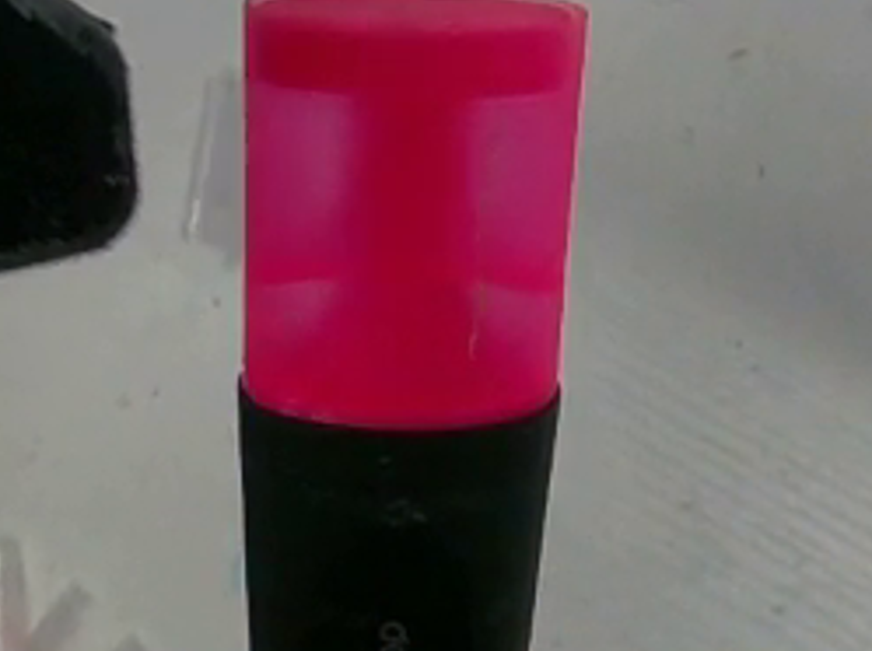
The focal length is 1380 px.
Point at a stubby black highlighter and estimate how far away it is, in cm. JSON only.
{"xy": [411, 113], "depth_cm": 9.7}
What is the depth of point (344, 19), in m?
0.097
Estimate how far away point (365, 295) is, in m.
0.104
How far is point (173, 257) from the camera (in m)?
0.349
